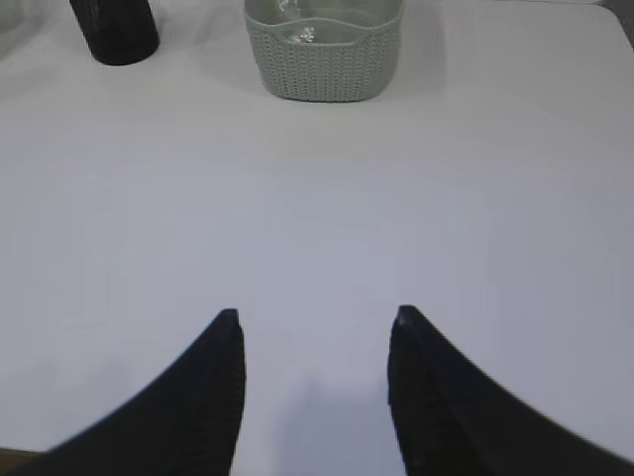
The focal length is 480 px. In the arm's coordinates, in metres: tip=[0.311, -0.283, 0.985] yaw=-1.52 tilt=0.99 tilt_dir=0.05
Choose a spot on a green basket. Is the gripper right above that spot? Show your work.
Green basket: pixel (322, 64)
Spot straight below the gripper: (309, 447)
Error right in the picture ≈ 0.015 m
Error up in the picture ≈ 0.328 m
Picture right, in the arm's axes = (cos(yaw), sin(yaw)) = (cos(-1.52), sin(-1.52)) = (0.051, -0.999)
Picture up, in the arm's axes = (-sin(yaw), cos(yaw)) = (0.999, 0.051)
Move = error right × picture right + error up × picture up = 0.015 × (0.051, -0.999) + 0.328 × (0.999, 0.051) = (0.328, 0.002) m
New position = tip + move = (0.311, -0.283) + (0.328, 0.002) = (0.639, -0.281) m
Distance to move = √(0.328² + 0.002²) = 0.328 m
Lined up (within 0.02 m)? 0.328 ≥ 0.02, so no
